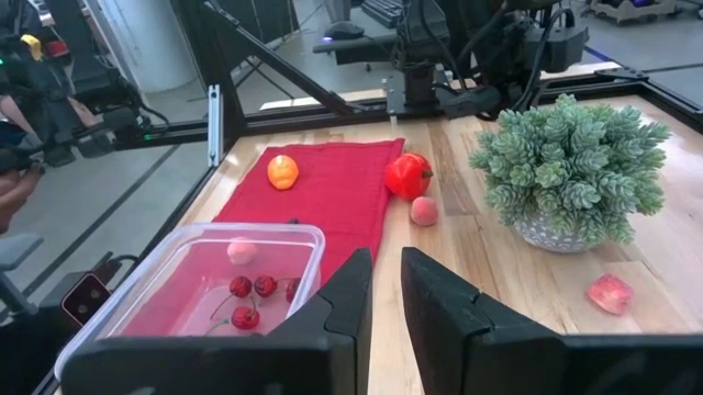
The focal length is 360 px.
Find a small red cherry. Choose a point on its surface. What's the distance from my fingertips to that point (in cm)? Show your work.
Where the fingertips would meet: at (386, 259), depth ≈ 10.9 cm
Small red cherry: at (245, 316), depth ≈ 32.4 cm
Ahead = object depth - fingertip depth = 32.4 - 10.9 = 21.5 cm
Right of the fingertips ≈ -10.8 cm
Down from the fingertips ≈ 8.9 cm
Distance = √(ahead² + right² + down²) = √(21.5² + (-10.8)² + 8.9²) = 25.7 cm
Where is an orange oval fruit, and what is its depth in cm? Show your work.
Location: (283, 171)
Edge pixels: (271, 160), (294, 183)
Span in pixels = √((294 - 271)² + (183 - 160)²) = 33 px
Actual span ≈ 4.9 cm
Distance from the camera = focal length · actual span / span in pixels = 360 · 4.9 / 33 = 53.5 cm
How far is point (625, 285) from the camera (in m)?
0.29
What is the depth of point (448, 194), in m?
0.46
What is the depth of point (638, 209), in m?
0.28
